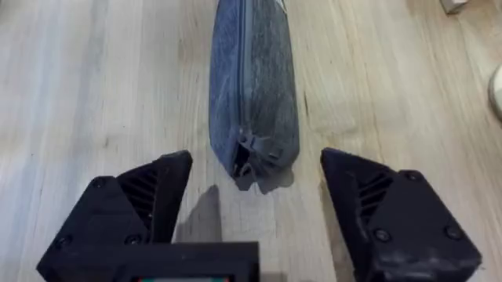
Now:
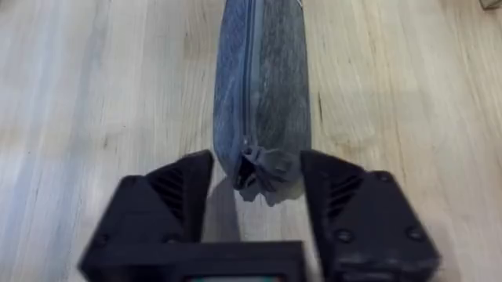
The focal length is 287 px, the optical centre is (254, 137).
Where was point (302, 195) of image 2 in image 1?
[295, 183]
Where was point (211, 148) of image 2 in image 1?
[207, 144]
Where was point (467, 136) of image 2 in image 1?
[436, 125]
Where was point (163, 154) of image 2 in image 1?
[162, 151]
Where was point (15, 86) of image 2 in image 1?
[15, 92]
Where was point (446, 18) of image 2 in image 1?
[415, 22]
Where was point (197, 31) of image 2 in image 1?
[190, 38]
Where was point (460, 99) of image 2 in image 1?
[429, 93]
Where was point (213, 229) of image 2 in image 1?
[212, 218]
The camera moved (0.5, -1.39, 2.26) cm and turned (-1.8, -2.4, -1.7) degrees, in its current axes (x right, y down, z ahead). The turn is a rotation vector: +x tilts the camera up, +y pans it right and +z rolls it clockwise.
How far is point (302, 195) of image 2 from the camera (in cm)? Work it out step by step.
Match in image 1: (295, 183)
Lens distortion: small
Without the rotation = (295, 183) rotated by (1.8, 2.4, 1.7) degrees = (306, 175)
Shift in y = 175 - 195 = -20 px
Pixels from centre = 175 - 137 = 38 px
Depth = (focal length * move down - pixels from centre * move ahead) / shift = (287 * (-1.39) - 38 * 2.26) / (-20) = (-398.93 - 85.88) / (-20) = -484.81 / (-20) = 24.2 cm
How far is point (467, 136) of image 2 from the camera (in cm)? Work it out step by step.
Match in image 1: (436, 125)
Lens distortion: small
Without the rotation = (436, 125) rotated by (1.8, 2.4, 1.7) degrees = (454, 121)
Shift in y = 121 - 136 = -15 px
Pixels from centre = 121 - 137 = -16 px
Depth = (focal length * move down - pixels from centre * move ahead) / shift = (287 * (-1.39) - (-16) * 2.26) / (-15) = (-398.93 - (-36.16)) / (-15) = -362.77 / (-15) = 24.2 cm
